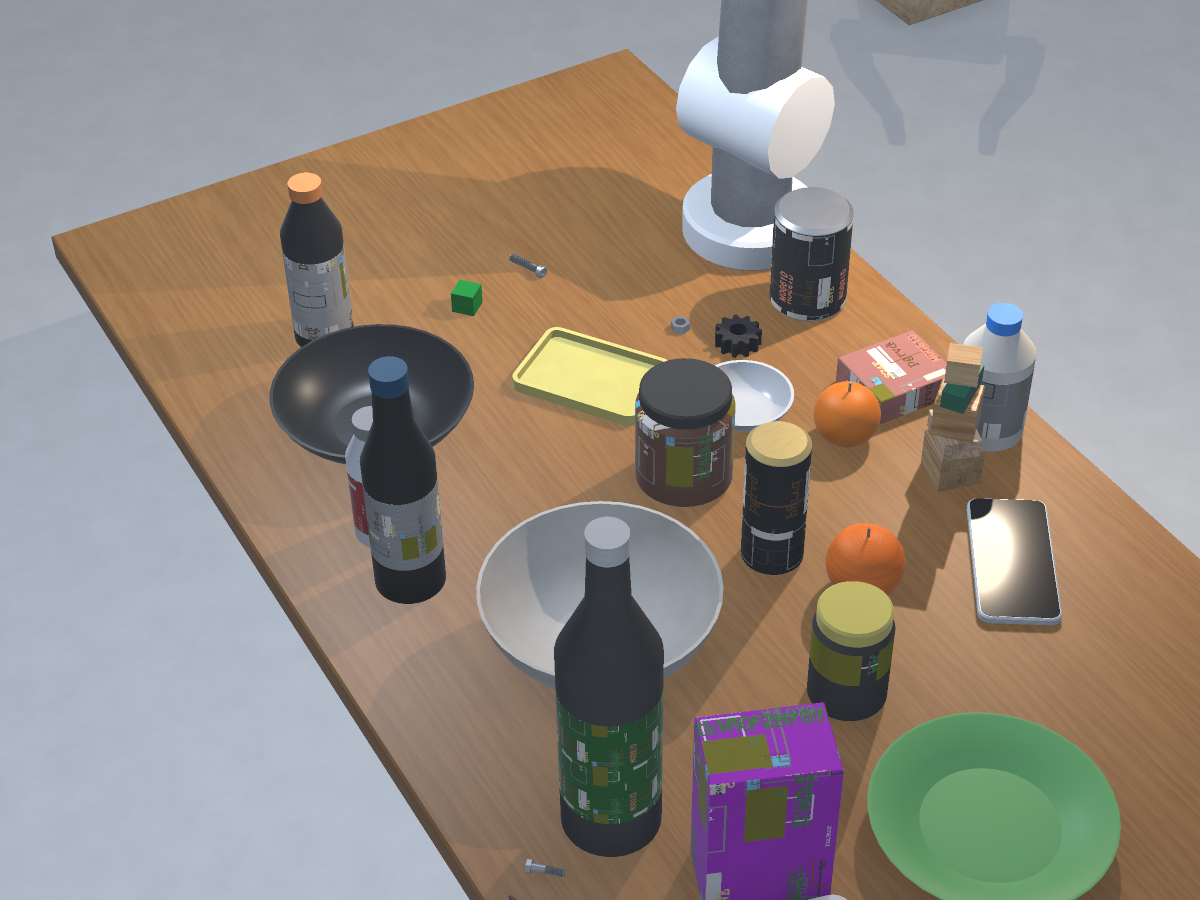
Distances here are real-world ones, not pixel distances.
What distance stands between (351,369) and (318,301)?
70 millimetres

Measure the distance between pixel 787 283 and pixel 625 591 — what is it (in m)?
0.653

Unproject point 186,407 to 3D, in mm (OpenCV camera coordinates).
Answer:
(-380, -39, 1890)

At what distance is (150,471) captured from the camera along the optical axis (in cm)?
281.9

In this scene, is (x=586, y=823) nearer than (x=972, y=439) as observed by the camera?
Yes

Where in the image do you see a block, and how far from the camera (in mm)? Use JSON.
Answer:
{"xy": [955, 420], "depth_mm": 1744}

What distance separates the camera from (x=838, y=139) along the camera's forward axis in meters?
3.384

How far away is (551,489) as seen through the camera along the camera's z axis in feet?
5.921

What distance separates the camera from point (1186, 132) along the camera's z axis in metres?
3.387

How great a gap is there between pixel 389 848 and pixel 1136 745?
1032 mm

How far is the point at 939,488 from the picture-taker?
5.881ft

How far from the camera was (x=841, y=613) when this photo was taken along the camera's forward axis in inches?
61.19

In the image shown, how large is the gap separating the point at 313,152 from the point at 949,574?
0.867 m

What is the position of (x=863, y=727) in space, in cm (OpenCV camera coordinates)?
(20.6, 21.7, 160.4)

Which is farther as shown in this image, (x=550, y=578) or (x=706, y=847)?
(x=550, y=578)

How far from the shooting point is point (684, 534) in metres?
1.675

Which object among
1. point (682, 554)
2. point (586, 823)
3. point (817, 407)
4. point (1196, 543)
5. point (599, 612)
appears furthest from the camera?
point (1196, 543)

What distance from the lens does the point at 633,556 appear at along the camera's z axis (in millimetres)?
1705
